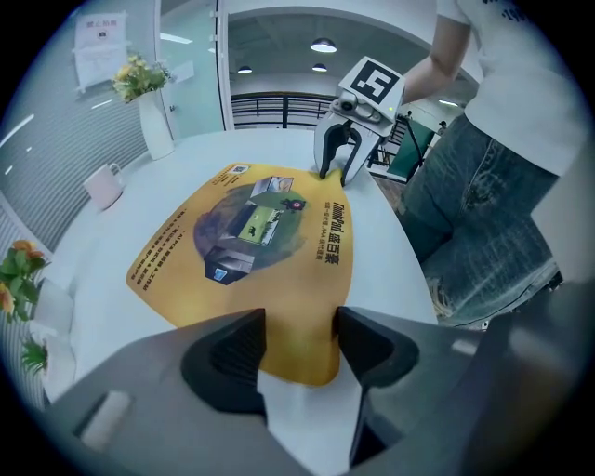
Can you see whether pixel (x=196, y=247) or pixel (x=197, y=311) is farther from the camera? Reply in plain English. Pixel (x=196, y=247), by depth.
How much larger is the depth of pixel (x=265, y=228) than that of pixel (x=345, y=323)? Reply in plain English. Around 76 millimeters deeper.
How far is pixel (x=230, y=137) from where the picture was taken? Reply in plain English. Pixel (x=230, y=137) sits about 416 millimeters away.
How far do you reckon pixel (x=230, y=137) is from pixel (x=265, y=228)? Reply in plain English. It's about 496 millimeters.
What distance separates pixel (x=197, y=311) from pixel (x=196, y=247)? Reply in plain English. Straight line: 71 millimeters.
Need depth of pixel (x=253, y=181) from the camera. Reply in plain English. Looks like 220 millimeters.
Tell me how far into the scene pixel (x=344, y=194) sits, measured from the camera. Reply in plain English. Close to 214 millimeters.
